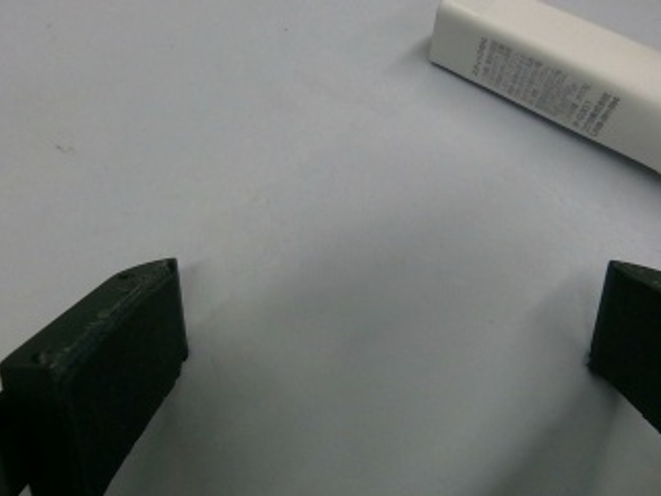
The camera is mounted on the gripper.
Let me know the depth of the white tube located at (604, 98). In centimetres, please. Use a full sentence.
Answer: Measured from the camera, the white tube located at (604, 98) is 10.7 cm away.
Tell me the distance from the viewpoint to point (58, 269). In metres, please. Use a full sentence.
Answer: From the viewpoint of this photo, point (58, 269) is 0.113 m away.
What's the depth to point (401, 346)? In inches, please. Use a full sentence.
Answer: In this image, the depth of point (401, 346) is roughly 4.0 in.
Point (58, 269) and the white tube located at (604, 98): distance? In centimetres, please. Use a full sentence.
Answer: Going straight from point (58, 269) to the white tube located at (604, 98) covers 14.1 cm.
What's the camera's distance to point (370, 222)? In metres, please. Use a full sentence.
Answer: The camera sees point (370, 222) at a depth of 0.115 m.
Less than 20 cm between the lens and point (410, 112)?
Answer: yes
